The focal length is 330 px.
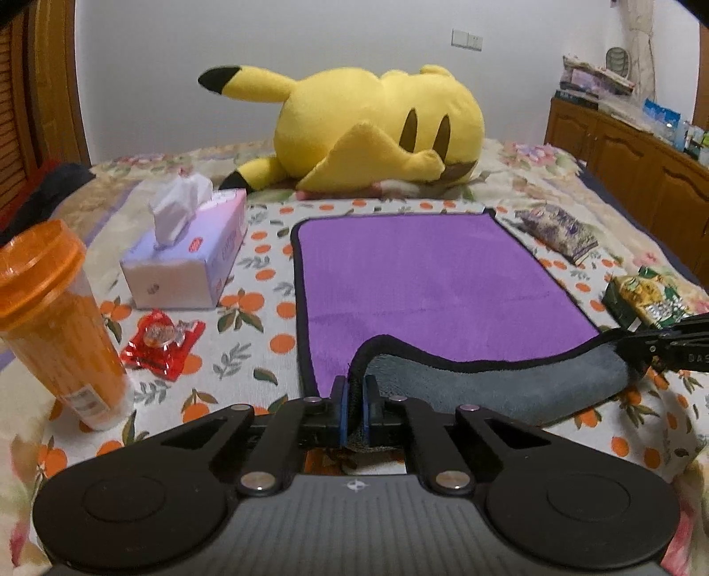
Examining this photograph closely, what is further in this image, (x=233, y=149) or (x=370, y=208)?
(x=233, y=149)

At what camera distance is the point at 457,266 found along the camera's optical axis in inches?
13.54

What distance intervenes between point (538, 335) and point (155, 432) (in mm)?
322

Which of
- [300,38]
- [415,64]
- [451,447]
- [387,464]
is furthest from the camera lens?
[415,64]

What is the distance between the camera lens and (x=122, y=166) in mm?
593

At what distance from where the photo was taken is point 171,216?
23.5 cm

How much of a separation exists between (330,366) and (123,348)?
17.8 centimetres

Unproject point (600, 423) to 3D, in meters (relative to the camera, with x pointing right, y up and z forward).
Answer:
(0.194, -0.093, 0.199)

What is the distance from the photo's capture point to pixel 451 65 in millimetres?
1257

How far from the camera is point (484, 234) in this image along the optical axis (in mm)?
409

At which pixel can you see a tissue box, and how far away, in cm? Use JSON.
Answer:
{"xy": [191, 261], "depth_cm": 24.5}

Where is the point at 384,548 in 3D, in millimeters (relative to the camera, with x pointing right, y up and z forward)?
(4, -38, 42)

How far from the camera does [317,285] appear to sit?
305mm

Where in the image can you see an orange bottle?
(58,319)

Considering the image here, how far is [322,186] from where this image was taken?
1.617 feet

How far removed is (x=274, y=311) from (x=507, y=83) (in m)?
1.80

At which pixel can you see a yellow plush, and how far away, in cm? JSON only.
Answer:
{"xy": [376, 128], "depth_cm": 41.0}

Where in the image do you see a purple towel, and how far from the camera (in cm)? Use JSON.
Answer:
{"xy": [426, 275], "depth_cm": 32.9}

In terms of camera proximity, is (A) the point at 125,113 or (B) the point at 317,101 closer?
(B) the point at 317,101

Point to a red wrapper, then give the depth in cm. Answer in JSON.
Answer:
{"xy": [161, 338], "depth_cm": 23.2}

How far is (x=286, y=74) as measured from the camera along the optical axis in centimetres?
120.4

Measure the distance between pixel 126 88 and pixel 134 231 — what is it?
1372 mm
